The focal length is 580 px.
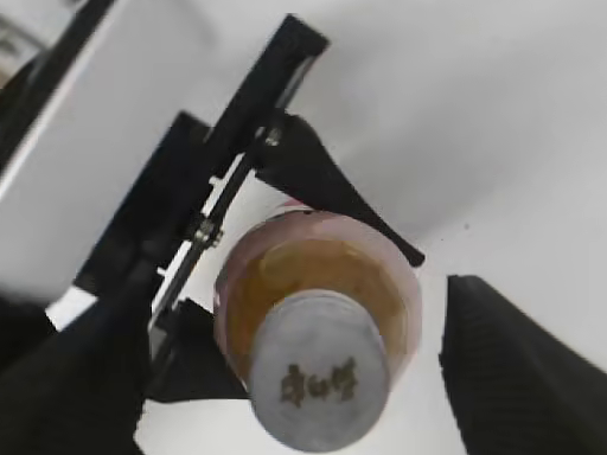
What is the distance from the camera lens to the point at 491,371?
9.7cm

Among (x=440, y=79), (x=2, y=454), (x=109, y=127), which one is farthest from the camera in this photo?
(x=440, y=79)

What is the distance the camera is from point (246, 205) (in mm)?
339

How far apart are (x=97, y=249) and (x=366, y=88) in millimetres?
208

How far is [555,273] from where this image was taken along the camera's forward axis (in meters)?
0.33

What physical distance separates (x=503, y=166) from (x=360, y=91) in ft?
0.30

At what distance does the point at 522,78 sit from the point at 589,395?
28.1 centimetres

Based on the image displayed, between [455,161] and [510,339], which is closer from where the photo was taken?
[510,339]

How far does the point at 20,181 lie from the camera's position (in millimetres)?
104

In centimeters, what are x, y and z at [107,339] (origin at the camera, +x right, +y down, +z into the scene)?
(-3.2, 1.8, 9.6)

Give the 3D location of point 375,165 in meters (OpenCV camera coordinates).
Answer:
(0.041, -0.036, 0.332)

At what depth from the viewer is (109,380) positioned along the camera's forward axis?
97 mm

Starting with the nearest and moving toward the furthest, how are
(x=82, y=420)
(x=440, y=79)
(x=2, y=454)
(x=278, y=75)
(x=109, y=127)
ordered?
(x=2, y=454) < (x=82, y=420) < (x=109, y=127) < (x=278, y=75) < (x=440, y=79)

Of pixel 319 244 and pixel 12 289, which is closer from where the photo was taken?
pixel 12 289

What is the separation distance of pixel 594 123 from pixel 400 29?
12.1 centimetres

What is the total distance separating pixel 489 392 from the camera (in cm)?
9.8

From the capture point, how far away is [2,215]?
0.10 meters

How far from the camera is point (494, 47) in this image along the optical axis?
1.058ft

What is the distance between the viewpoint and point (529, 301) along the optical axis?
334 millimetres

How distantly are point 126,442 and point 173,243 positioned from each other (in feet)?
0.22

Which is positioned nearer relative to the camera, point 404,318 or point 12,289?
point 12,289

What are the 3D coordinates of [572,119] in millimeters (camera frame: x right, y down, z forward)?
(150, -61, 324)

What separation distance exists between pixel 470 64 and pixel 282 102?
0.17 metres
